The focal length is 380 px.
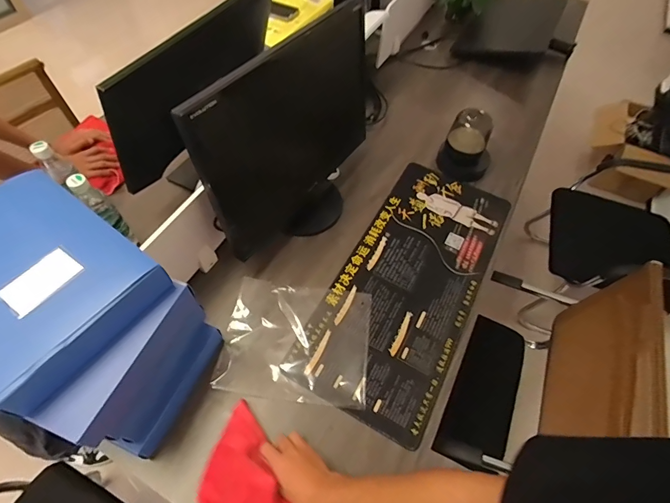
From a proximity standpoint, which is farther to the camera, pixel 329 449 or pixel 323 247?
pixel 323 247

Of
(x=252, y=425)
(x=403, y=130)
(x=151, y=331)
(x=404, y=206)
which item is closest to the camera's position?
(x=151, y=331)

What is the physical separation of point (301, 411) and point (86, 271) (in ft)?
1.41

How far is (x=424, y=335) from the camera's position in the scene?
78.0 cm

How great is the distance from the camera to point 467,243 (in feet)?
3.03

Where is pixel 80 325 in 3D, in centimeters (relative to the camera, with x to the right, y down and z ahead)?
(-32.0, 9.3, 47.5)

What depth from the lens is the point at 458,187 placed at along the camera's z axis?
1.02 meters

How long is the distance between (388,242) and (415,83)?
2.323 feet

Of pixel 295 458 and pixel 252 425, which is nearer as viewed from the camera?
pixel 295 458

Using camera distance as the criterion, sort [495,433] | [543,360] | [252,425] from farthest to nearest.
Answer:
[543,360] → [495,433] → [252,425]

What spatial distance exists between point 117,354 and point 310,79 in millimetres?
627

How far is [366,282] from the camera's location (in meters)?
0.84

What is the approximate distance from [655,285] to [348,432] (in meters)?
0.74

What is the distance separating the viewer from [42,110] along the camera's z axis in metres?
1.12

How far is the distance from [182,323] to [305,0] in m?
1.11

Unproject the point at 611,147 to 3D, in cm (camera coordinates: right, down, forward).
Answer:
(126.1, -47.4, 172.1)

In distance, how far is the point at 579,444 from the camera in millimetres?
348

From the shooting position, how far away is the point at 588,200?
1.44 m

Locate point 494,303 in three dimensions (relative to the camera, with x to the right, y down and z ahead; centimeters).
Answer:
(64.2, 21.0, 152.4)

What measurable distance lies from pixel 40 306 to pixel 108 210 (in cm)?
30.4

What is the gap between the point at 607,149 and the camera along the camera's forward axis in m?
1.75

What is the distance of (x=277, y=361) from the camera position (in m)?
0.74

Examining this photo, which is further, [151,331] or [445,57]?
[445,57]
